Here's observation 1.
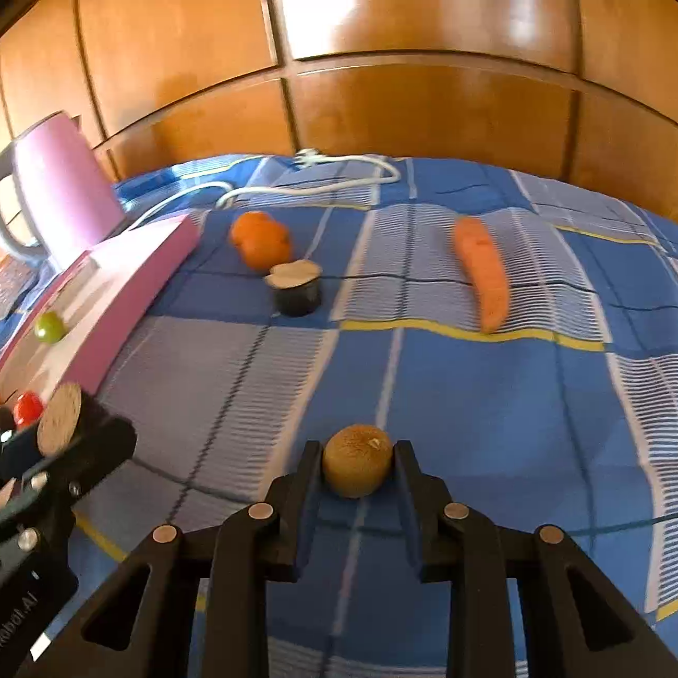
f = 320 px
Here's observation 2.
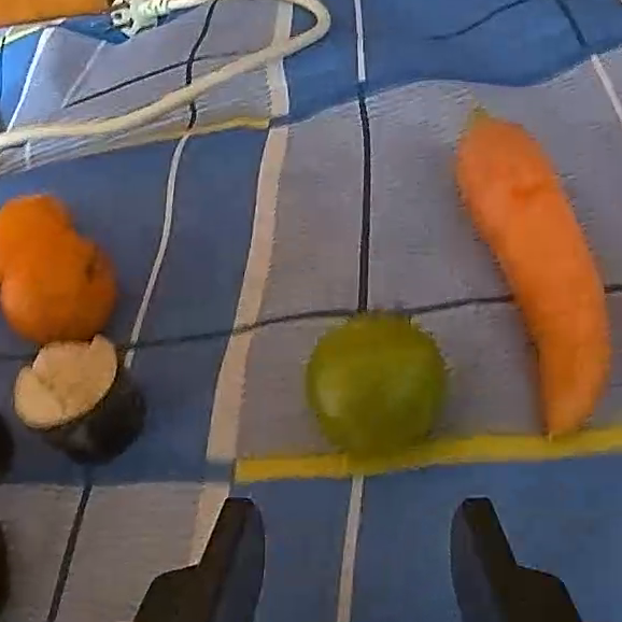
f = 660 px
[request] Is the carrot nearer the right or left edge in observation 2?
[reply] Right.
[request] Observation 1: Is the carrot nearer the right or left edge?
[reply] Right.
